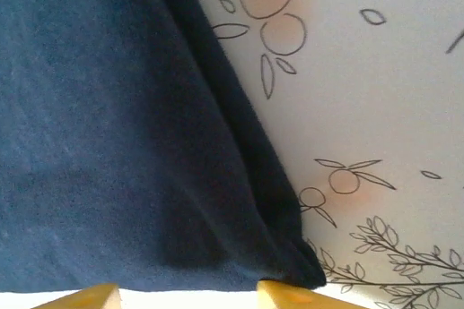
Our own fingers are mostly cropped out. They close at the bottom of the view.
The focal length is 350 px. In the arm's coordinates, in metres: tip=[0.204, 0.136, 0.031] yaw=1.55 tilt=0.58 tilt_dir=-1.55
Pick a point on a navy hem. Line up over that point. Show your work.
Navy hem: at (110, 276)
Going straight down, the gripper lands at: (211, 270)
Offset right in the picture ≈ -0.038 m
Offset up in the picture ≈ -0.019 m
Picture right, in the arm's axes = (cos(yaw), sin(yaw)) = (cos(1.55), sin(1.55)) = (0.021, 1.000)
Picture up, in the arm's axes = (-sin(yaw), cos(yaw)) = (-1.000, 0.021)
Move = offset right · picture right + offset up · picture up = -0.038 · (0.021, 1.000) + (-0.019) · (-1.000, 0.021) = (0.018, -0.038) m
New position = tip + move = (0.204, 0.136) + (0.018, -0.038) = (0.222, 0.098) m
Length of the move = √(0.018² + (-0.038)²) = 0.042 m
Lined up already (within 0.02 m)? 0.042 ≥ 0.02, so no
